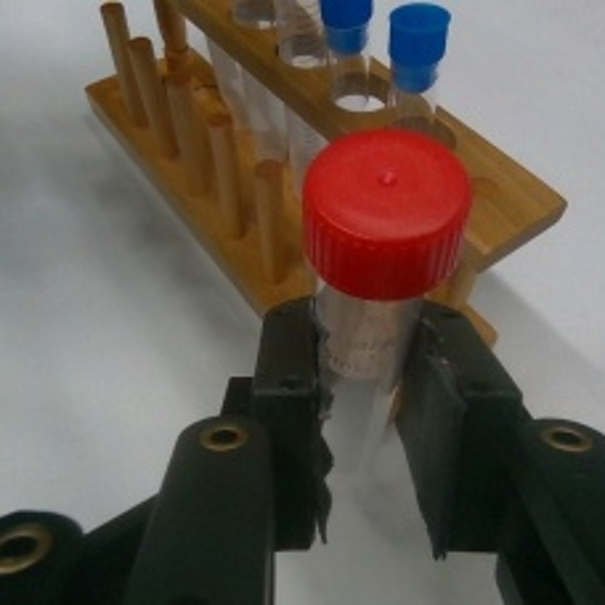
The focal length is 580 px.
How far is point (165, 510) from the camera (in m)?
0.057
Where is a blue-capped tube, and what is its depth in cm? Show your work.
Position in the image: (409, 72)
Edges: (392, 63), (437, 70)
Apparent size = sqrt((437 - 392)**2 + (70 - 63)**2) = 46 px
Physical size ~ 1.2 cm
Distance = focal length * physical size / apparent size = 580 * 1.2 / 46 = 15.1 cm
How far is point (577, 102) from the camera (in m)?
0.332
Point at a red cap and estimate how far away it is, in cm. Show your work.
Position in the image: (388, 195)
Edges: (387, 131), (387, 298)
Apparent size = 298 - 131 = 167 px
Physical size ~ 2.1 cm
Distance = focal length * physical size / apparent size = 580 * 2.1 / 167 = 7.3 cm
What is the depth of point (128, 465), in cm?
20.7
